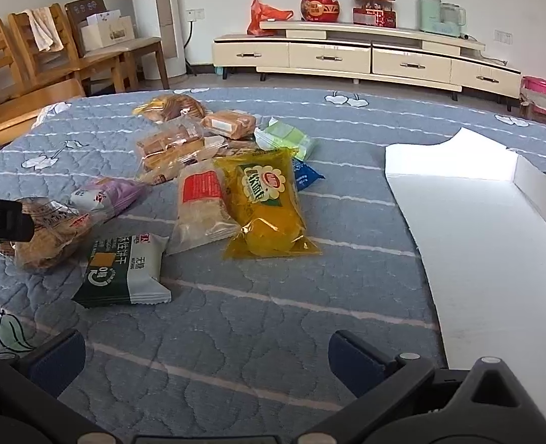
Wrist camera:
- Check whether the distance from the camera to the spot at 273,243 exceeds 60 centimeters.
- No.
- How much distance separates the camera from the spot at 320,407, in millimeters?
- It's 170 millimeters away.
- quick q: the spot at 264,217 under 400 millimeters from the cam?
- Yes.
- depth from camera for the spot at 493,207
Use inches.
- Close to 12.0 inches.
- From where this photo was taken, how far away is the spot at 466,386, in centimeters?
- Roughly 7.2 centimeters.
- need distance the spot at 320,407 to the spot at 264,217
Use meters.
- It's about 0.129 meters.
